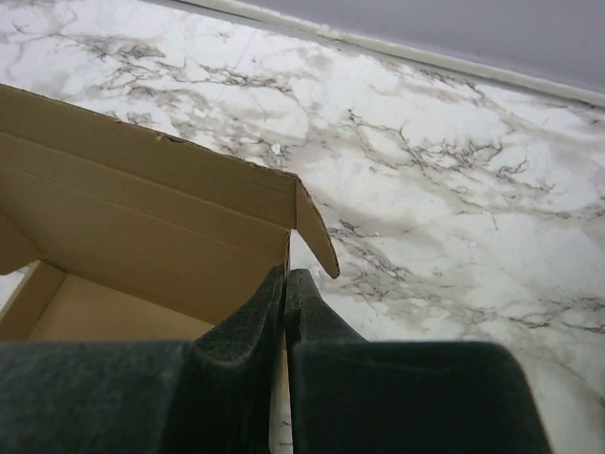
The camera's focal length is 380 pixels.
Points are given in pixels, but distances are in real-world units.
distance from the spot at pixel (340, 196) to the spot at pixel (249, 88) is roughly 15.2 centimetres
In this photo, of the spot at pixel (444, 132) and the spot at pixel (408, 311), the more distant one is the spot at pixel (444, 132).
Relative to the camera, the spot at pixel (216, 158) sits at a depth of 13.2 centimetres.
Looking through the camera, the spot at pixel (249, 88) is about 37.9 centimetres away.
